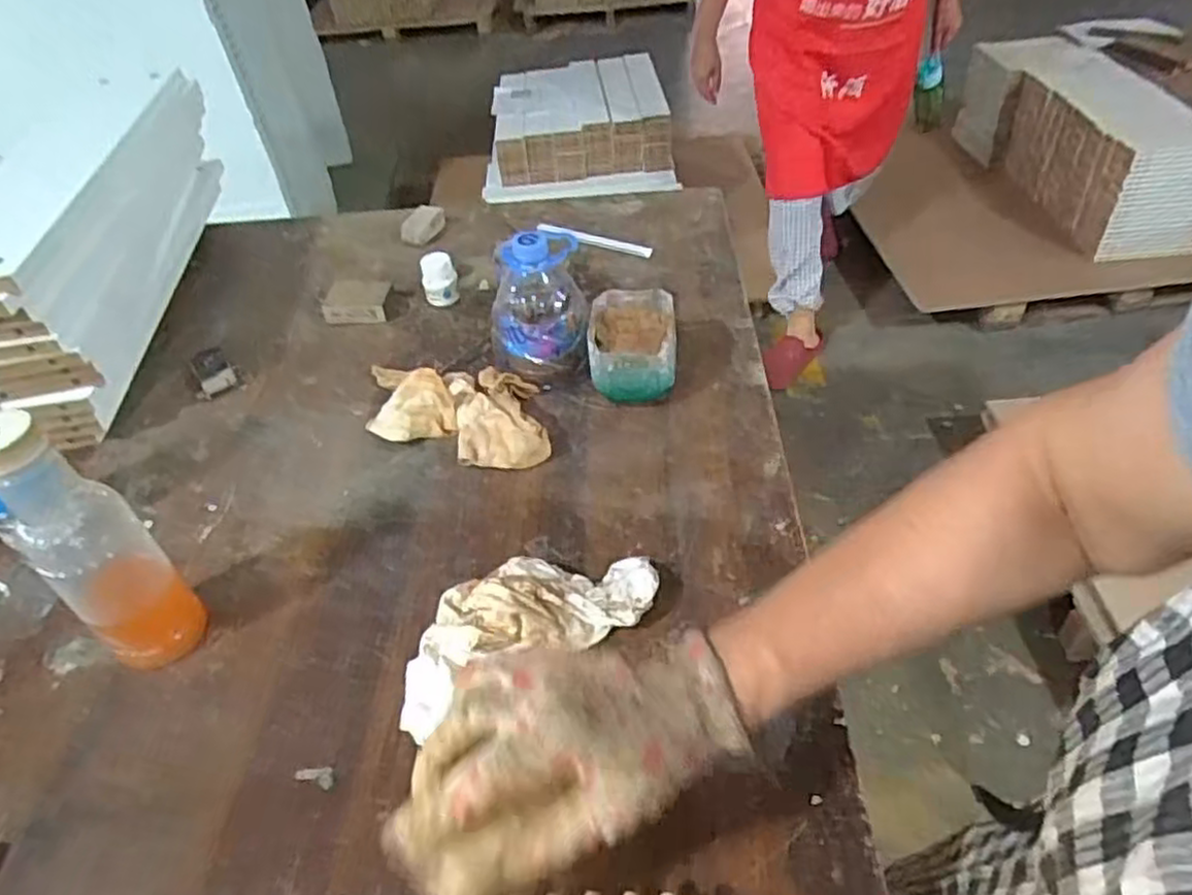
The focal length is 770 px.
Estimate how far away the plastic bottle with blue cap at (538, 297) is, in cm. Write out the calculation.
Opposite edges: (544, 232), (534, 381)
Actual size ≈ 13.9 cm
Size in the image = √((544 − 534)² + (381 − 232)²) = 149 px
Depth = focal length × actual size ÷ size in the image = 770 × 13.9 ÷ 149 = 71.8 cm
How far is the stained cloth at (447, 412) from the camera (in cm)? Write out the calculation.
Opposite edges: (366, 426), (550, 441)
Actual size ≈ 16.8 cm
Size in the image = √((550 − 366)² + (441 − 426)²) = 185 px
Depth = focal length × actual size ÷ size in the image = 770 × 16.8 ÷ 185 = 69.9 cm
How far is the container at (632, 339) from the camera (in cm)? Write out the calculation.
Opposite edges: (632, 289), (632, 404)
Actual size ≈ 10.6 cm
Size in the image = 404 − 289 = 115 px
Depth = focal length × actual size ÷ size in the image = 770 × 10.6 ÷ 115 = 71.0 cm
